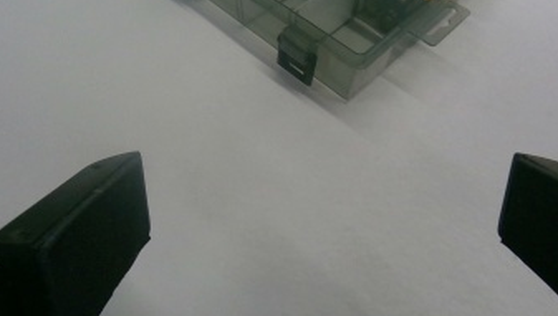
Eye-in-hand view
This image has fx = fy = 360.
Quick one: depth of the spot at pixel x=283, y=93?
~22.5 centimeters.

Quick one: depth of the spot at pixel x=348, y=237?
~18.2 centimeters.

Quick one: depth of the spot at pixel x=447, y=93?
~22.5 centimeters.

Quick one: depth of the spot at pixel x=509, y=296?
~16.9 centimeters.

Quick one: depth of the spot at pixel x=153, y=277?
~17.3 centimeters.

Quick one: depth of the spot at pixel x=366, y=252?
~17.9 centimeters.

